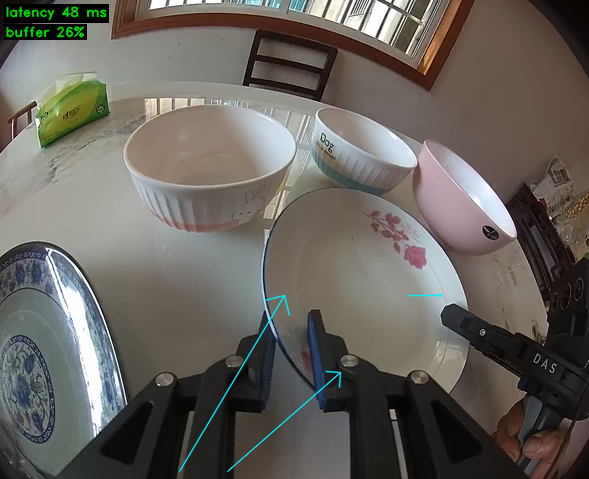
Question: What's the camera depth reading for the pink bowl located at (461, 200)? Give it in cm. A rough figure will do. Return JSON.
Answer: {"estimate_cm": 16}

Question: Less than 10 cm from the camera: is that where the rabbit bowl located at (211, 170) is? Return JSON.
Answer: {"estimate": false}

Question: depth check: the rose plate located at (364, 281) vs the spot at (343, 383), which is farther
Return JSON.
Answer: {"estimate": "rose plate located at (364, 281)"}

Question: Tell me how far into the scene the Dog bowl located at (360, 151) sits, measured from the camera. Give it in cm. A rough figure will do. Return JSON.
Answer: {"estimate_cm": 17}

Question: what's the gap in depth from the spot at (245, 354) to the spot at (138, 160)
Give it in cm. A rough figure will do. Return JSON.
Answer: {"estimate_cm": 4}

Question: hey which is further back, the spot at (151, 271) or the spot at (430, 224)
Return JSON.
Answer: {"estimate": "spot at (430, 224)"}

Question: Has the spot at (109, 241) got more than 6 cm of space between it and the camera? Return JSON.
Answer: {"estimate": true}

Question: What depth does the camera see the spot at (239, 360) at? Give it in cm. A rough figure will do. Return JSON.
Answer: {"estimate_cm": 8}

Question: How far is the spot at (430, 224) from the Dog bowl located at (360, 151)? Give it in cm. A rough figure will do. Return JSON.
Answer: {"estimate_cm": 11}

